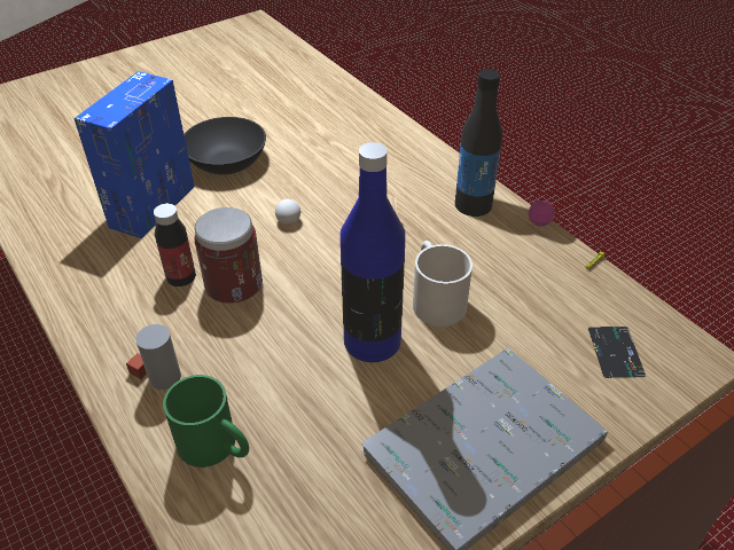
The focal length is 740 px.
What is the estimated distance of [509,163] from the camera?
7.751ft

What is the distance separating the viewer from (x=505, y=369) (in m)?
0.927

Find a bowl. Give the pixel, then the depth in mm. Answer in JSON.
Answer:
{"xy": [225, 144], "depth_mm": 1304}

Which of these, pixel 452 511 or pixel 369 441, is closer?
pixel 452 511

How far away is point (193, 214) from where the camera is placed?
46.38 inches

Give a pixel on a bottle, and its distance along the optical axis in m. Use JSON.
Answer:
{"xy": [173, 246], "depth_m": 1.010}

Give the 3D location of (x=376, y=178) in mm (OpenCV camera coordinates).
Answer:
(10, -102, 786)

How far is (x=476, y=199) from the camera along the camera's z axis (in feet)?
3.773

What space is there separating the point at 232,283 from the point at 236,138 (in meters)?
0.395

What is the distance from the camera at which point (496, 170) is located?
3.696 feet

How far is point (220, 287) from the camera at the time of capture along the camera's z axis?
1008 millimetres

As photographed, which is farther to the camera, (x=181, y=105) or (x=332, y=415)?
(x=181, y=105)

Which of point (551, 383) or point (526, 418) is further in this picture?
point (551, 383)

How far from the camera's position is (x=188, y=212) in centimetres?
118.2

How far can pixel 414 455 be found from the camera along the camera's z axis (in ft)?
2.750

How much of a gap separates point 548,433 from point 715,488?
28.5 cm

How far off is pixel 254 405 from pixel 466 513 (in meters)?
0.289

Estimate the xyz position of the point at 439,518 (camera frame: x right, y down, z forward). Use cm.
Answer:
(7.7, 25.7, 78.3)

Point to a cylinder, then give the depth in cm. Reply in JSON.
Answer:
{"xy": [158, 355], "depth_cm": 88.6}

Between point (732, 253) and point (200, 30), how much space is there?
59.62 inches

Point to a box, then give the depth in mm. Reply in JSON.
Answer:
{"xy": [137, 151], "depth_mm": 1065}
